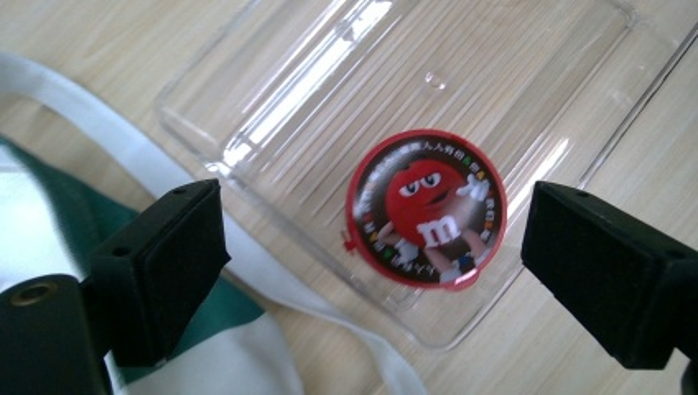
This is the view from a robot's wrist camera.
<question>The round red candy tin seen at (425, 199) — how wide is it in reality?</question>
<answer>63 millimetres</answer>
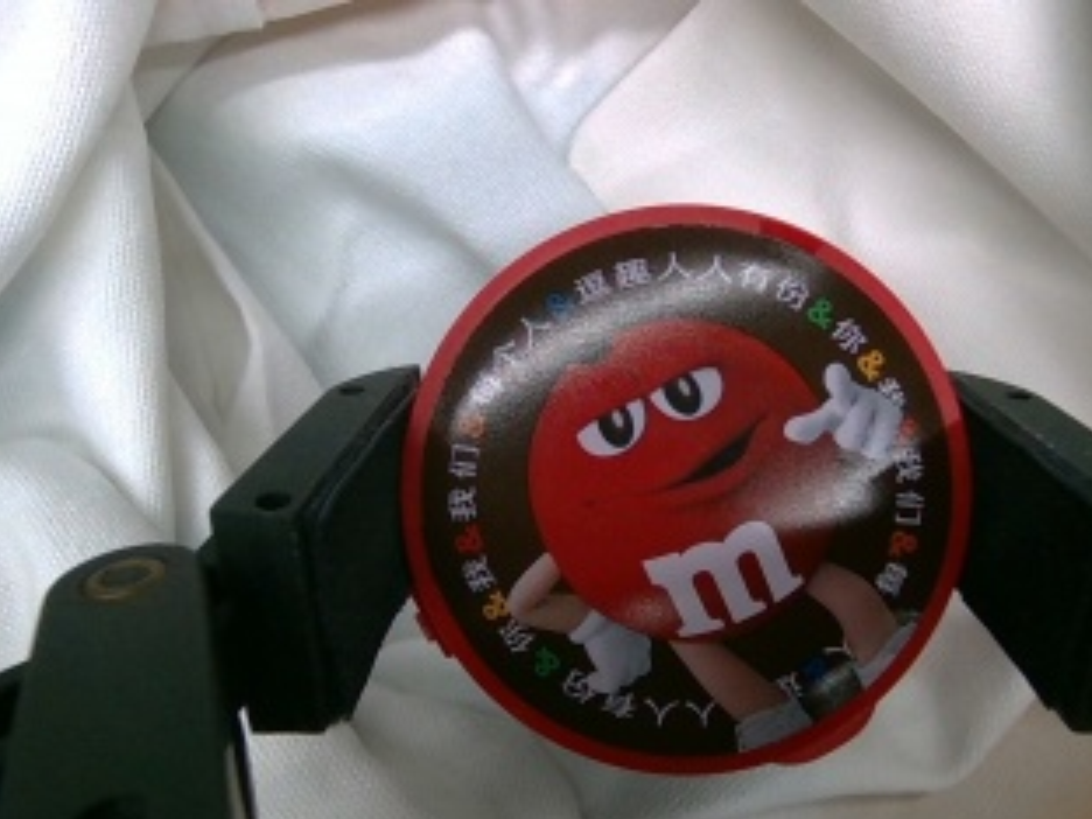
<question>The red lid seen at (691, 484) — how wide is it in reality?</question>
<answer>61 millimetres</answer>
